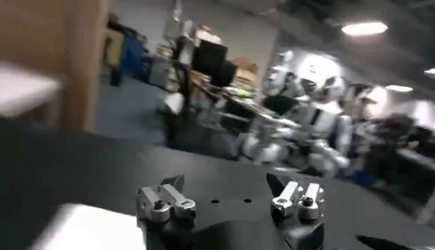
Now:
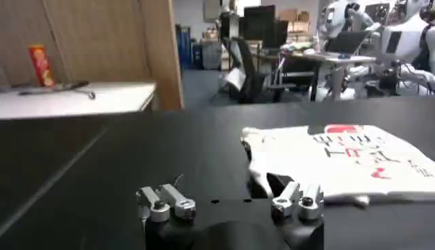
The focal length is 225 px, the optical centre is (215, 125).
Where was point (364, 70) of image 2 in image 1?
[290, 133]
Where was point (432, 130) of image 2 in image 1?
[334, 233]
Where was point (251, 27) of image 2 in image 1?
[202, 60]
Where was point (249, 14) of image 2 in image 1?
[203, 47]
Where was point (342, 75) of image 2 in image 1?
[270, 132]
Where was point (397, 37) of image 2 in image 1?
[317, 114]
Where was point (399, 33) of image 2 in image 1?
[320, 111]
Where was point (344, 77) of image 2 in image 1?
[271, 135]
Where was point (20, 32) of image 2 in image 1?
out of view
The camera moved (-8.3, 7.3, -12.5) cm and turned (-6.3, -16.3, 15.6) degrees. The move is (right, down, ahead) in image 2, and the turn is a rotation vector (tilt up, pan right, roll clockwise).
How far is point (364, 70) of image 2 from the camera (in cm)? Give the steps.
Same point in image 1: (290, 133)
Lens distortion: small
Without the rotation = (290, 133) rotated by (6.3, 16.3, -15.6) degrees = (367, 74)
Parallax in y = 74 - 70 = 4 px, too small to triangulate
Depth by eye: about 202.6 cm
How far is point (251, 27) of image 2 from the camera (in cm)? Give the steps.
Same point in image 1: (202, 60)
Lens distortion: small
Without the rotation = (202, 60) rotated by (6.3, 16.3, -15.6) degrees = (245, 29)
Parallax in x = 245 - 251 = -6 px, too small to triangulate
Depth by eye: about 238.1 cm
